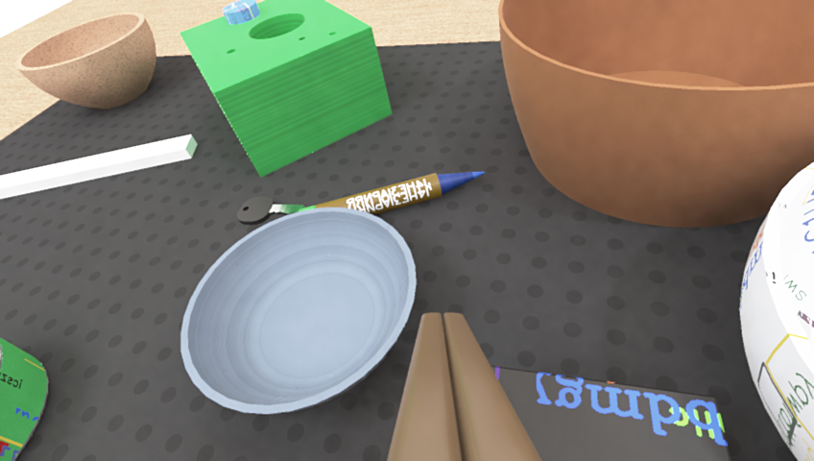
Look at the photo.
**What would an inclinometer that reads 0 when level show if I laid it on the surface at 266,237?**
68 degrees.

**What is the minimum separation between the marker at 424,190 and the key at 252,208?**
0.8 centimeters.

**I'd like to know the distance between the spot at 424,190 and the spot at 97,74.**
33.6 centimeters.

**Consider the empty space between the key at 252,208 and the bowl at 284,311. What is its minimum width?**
3.9 centimeters.

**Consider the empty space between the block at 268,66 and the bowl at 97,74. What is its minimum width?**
8.3 centimeters.

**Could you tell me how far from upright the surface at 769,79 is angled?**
18 degrees.

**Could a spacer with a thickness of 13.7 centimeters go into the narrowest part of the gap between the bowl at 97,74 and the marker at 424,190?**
Yes.

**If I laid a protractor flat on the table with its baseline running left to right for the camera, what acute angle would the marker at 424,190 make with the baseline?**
11 degrees.

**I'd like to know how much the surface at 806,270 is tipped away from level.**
51 degrees.

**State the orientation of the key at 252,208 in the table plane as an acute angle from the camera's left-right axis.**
11 degrees.

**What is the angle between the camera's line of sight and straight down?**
44 degrees.

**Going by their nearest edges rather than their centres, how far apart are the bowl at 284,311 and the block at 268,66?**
8.7 centimeters.

